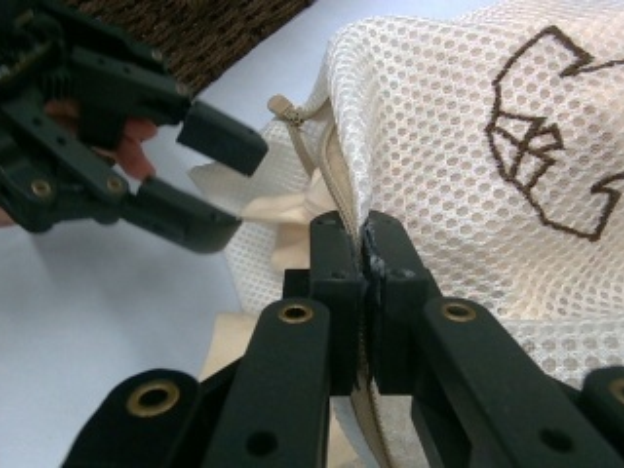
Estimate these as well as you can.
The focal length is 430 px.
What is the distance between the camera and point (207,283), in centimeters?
24.8 cm

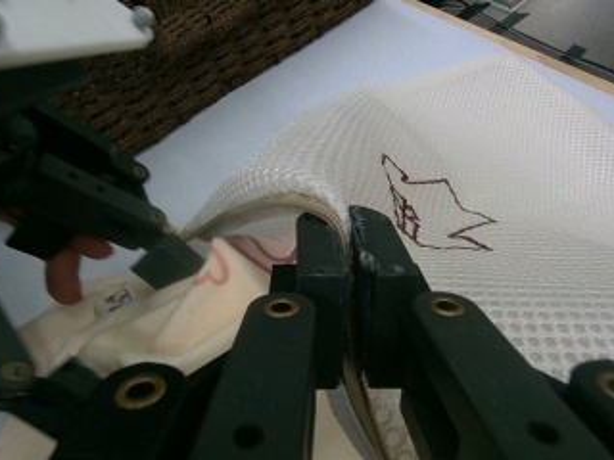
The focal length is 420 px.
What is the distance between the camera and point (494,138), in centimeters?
28.0 cm

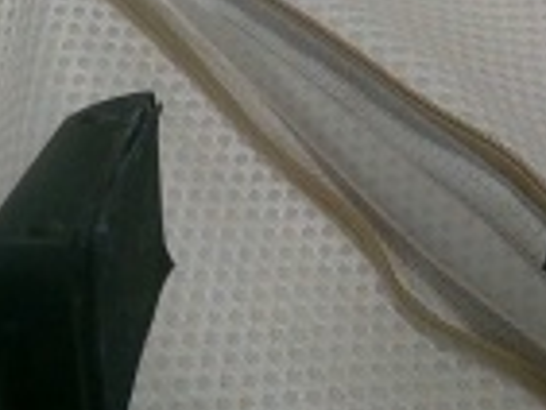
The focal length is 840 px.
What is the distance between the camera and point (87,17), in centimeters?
17.5 cm

